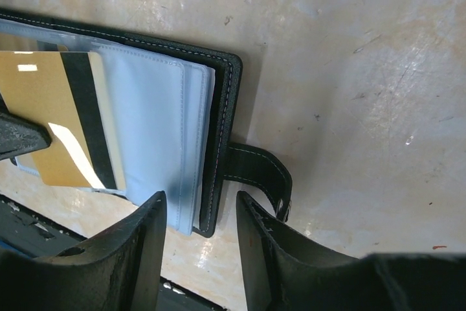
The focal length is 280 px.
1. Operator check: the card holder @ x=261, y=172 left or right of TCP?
Right.
